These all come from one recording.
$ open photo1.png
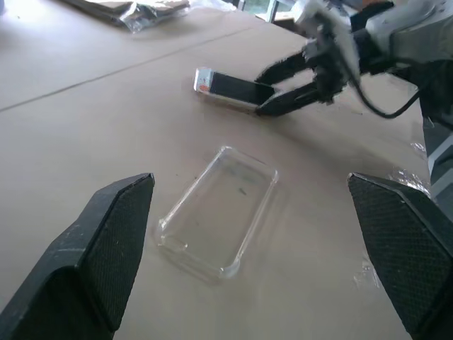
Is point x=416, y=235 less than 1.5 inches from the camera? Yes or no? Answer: no
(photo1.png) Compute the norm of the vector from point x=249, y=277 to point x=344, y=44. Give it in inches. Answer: 8.7 inches
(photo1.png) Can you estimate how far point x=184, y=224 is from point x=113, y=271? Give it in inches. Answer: 4.9 inches
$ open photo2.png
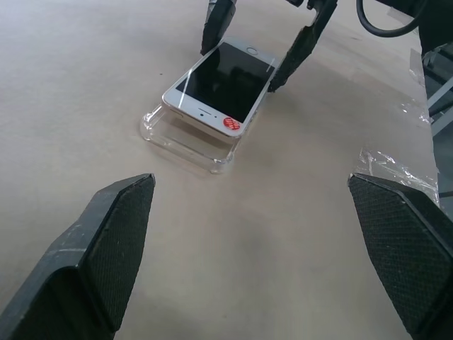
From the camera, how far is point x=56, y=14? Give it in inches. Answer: 8.4 inches
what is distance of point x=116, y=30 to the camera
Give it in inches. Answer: 8.8 inches
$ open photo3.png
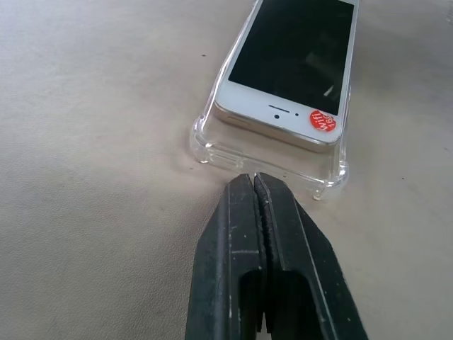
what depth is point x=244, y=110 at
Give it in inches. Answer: 4.3 inches
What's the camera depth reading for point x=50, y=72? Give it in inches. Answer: 4.8 inches
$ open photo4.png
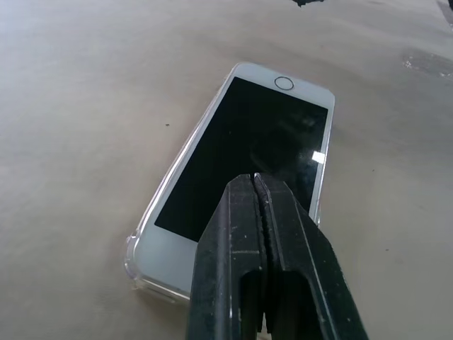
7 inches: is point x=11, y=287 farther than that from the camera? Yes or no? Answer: no
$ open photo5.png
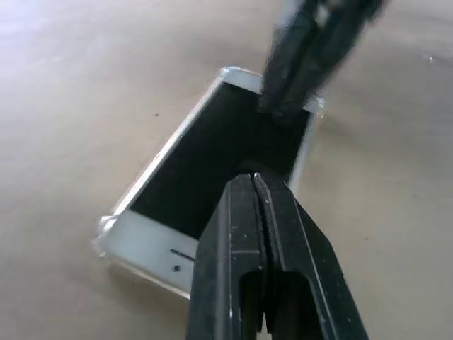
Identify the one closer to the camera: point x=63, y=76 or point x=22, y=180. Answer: point x=22, y=180
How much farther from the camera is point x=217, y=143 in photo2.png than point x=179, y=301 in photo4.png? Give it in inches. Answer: 3.4 inches
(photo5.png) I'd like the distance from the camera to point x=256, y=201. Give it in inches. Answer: 3.0 inches
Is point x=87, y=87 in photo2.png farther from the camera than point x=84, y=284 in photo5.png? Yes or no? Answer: yes
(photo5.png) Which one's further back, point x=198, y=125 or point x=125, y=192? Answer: point x=198, y=125
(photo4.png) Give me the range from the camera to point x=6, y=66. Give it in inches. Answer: 5.3 inches
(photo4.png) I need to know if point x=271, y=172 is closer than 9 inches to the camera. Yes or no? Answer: yes
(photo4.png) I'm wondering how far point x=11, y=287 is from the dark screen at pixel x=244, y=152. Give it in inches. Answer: 3.7 inches
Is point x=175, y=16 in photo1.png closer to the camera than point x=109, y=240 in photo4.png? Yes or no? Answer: no
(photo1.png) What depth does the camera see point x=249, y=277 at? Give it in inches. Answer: 7.0 inches
